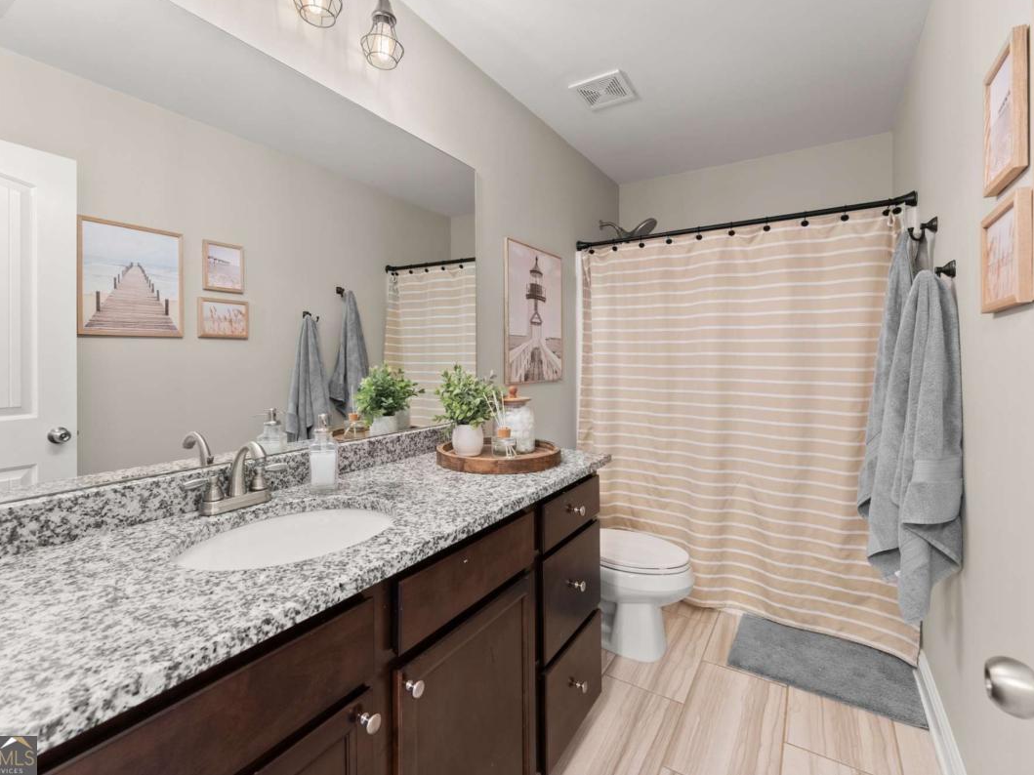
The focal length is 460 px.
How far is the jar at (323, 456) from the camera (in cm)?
124.0
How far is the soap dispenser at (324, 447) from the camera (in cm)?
124.0
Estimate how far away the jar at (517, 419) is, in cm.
173.7
